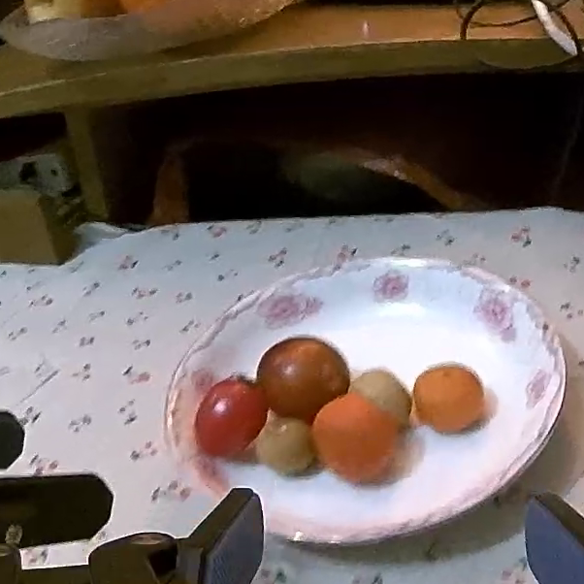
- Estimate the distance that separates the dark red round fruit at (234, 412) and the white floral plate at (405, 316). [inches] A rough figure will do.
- About 5in, straight-line.
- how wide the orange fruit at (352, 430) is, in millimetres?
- Something like 37mm.
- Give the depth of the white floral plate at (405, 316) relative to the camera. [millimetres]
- Looks like 382mm.
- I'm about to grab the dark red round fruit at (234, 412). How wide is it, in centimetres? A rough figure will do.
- Around 3cm, I'd say.
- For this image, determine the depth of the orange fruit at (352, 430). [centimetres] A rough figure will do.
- I'd estimate 29cm.
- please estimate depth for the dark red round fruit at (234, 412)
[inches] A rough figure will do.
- The depth is 12in.
